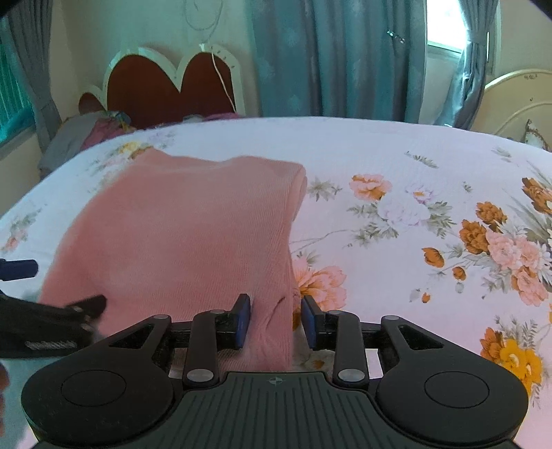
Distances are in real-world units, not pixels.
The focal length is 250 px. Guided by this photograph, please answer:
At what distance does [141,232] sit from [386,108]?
1.284 meters

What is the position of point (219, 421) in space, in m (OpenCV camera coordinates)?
(-0.011, 0.037, 0.042)

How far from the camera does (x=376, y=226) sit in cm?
22.8

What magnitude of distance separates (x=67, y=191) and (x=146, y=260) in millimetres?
403

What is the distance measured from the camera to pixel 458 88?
890 mm

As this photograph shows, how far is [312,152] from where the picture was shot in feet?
1.190

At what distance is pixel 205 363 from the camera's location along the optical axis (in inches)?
2.42

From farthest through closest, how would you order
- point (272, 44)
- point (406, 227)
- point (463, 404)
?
point (272, 44)
point (406, 227)
point (463, 404)

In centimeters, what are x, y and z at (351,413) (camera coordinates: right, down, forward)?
(1.7, 3.7, 4.4)

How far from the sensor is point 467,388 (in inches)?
1.66

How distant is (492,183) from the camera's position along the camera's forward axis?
273 millimetres

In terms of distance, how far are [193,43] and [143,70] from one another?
0.369 metres

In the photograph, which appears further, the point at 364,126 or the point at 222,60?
the point at 222,60

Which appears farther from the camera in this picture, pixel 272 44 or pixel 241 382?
pixel 272 44

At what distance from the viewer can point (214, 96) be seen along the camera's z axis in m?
1.258

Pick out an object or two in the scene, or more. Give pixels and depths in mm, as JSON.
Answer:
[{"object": "red heart-shaped headboard", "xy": [172, 86], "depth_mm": 1250}, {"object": "pale floral sheet", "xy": [397, 165], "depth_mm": 316}, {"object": "pink garment", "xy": [193, 238], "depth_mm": 168}]

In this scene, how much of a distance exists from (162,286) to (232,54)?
4.647 feet

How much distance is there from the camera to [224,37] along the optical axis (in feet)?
3.474
